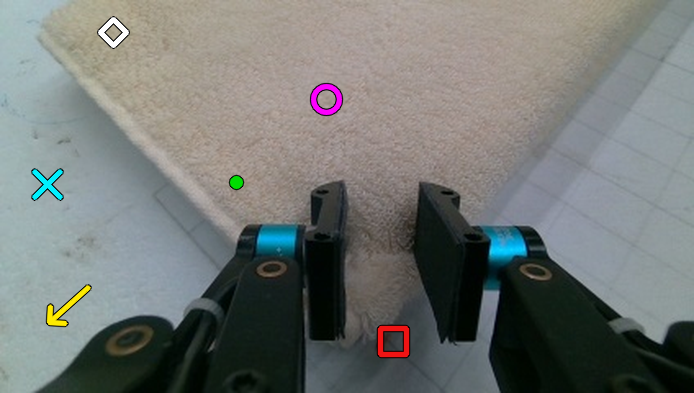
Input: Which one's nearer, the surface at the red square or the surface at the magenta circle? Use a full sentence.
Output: Comparing the surface at the red square and the surface at the magenta circle, the smaller distance from the camera belongs to the surface at the red square.
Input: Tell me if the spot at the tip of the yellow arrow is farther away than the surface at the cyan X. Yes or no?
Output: No.
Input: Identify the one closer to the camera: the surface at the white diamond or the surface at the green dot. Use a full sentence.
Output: For the surface at the white diamond versus the surface at the green dot, closer to the camera is the surface at the green dot.
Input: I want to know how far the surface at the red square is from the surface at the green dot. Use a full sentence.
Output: The vector from the surface at the red square to the surface at the green dot has a length of 6.7 cm.
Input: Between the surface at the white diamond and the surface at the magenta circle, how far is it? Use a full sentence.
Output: A straight line from the surface at the magenta circle to the surface at the white diamond would be 9.6 cm long.
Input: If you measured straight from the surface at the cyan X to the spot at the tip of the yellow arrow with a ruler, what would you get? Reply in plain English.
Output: Straight-line distance, the surface at the cyan X to the spot at the tip of the yellow arrow: 5.7 cm.
